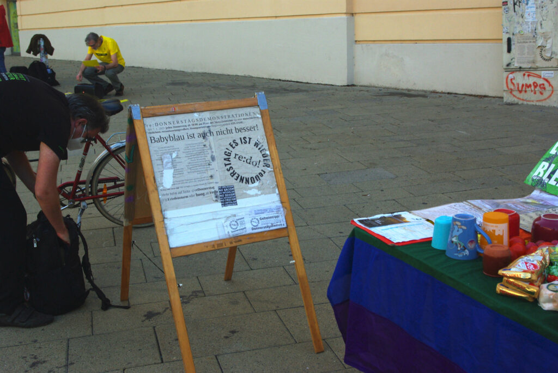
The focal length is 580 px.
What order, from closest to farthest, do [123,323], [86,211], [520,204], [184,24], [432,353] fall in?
[432,353], [520,204], [123,323], [86,211], [184,24]

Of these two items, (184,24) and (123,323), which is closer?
(123,323)

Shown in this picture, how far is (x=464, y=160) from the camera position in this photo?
6223 mm

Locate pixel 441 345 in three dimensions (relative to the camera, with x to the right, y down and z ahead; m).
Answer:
(0.58, 0.57, 2.06)

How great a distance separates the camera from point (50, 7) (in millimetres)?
19391

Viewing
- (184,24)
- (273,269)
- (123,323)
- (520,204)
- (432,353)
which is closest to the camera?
(432,353)

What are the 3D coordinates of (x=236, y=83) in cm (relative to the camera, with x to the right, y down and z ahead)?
(-93, -229, 1280)

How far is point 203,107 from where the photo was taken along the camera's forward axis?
2943 millimetres

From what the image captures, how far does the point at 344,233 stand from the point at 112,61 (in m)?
8.21

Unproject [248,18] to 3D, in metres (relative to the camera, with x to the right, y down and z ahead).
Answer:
(-0.70, -3.86, 13.31)

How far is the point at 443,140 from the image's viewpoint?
279 inches

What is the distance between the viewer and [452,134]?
734 centimetres

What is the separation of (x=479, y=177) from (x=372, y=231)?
142 inches

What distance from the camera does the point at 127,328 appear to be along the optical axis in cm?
325

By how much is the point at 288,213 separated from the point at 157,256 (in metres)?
1.61

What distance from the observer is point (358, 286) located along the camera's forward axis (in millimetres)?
2512

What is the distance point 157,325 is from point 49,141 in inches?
46.2

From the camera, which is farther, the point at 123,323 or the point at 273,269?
the point at 273,269

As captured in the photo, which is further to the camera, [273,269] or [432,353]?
[273,269]

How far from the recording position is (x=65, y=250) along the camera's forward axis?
3352 mm

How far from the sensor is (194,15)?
48.1 feet

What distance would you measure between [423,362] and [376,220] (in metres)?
0.63

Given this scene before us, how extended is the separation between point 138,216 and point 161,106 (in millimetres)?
933
